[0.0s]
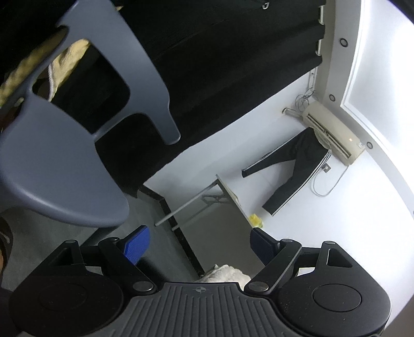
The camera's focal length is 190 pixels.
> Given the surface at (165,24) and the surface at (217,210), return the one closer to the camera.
surface at (165,24)
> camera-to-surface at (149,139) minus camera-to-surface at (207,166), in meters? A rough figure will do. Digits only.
-0.9
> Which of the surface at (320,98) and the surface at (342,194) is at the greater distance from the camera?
surface at (320,98)
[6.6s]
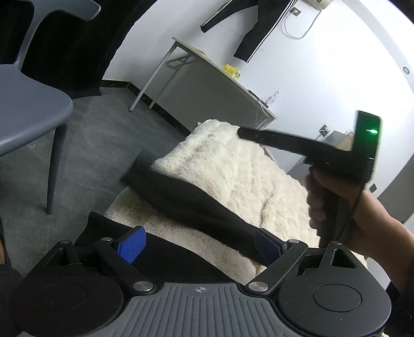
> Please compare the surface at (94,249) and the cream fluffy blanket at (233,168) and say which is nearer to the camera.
surface at (94,249)
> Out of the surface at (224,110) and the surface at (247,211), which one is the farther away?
surface at (224,110)
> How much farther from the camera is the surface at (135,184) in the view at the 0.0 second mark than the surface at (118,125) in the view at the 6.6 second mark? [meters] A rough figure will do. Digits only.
0.4
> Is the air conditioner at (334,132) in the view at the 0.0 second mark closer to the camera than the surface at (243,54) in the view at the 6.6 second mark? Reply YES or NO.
NO
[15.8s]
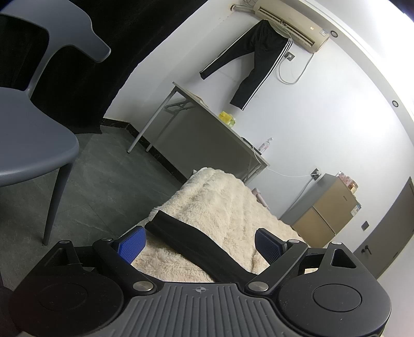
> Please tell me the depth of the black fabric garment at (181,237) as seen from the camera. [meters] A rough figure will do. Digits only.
0.3
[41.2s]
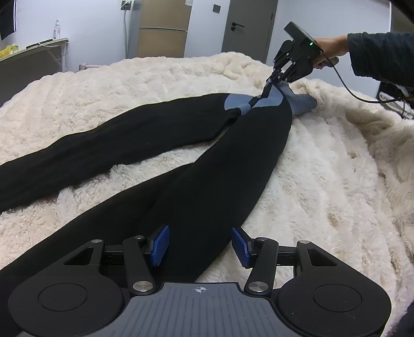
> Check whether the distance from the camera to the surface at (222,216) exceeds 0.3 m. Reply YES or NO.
NO
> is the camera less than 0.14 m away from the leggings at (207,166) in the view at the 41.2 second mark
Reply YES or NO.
NO
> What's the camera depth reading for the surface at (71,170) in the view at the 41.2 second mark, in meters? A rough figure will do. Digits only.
0.2
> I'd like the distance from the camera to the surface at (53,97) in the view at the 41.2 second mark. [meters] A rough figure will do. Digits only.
0.4
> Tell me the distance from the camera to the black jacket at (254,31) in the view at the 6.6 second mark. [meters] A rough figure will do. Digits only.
1.3
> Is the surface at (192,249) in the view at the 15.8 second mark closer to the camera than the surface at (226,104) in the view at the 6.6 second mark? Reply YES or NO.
YES
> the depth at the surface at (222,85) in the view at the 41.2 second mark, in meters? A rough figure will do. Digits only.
0.5
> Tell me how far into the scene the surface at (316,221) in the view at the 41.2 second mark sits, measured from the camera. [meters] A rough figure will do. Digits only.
0.2
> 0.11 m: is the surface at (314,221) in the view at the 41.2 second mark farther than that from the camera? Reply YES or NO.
YES
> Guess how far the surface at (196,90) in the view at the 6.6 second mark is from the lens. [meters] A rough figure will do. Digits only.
1.7
